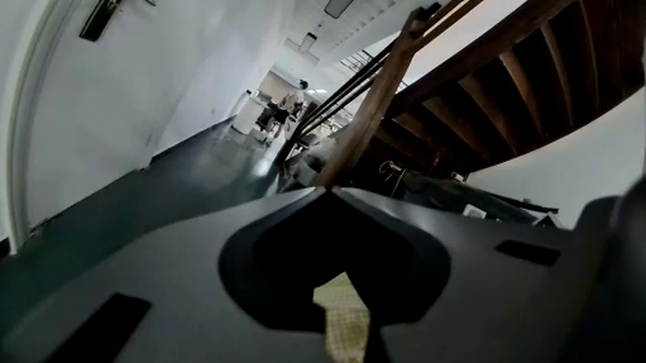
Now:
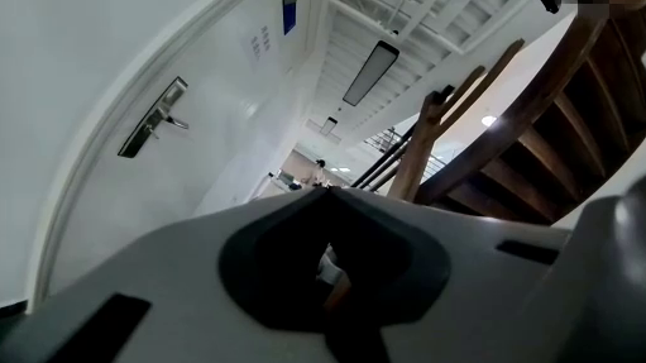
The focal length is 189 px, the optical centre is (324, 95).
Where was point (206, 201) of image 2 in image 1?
[181, 111]
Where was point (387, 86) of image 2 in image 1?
[372, 0]
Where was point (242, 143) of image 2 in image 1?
[216, 46]
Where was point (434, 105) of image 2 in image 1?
[418, 20]
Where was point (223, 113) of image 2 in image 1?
[194, 0]
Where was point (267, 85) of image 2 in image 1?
out of view
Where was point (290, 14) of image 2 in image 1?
out of view
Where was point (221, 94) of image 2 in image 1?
out of view
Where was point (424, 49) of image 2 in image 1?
out of view
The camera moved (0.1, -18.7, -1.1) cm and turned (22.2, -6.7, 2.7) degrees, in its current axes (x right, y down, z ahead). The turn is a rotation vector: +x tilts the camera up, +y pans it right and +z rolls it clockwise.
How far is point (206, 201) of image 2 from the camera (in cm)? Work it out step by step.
Match in image 1: (181, 111)
Lens distortion: too large to triangulate
Depth ≈ 128.3 cm
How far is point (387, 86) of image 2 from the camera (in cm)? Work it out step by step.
Match in image 1: (372, 0)
Lens distortion: too large to triangulate
Depth ≈ 227.7 cm
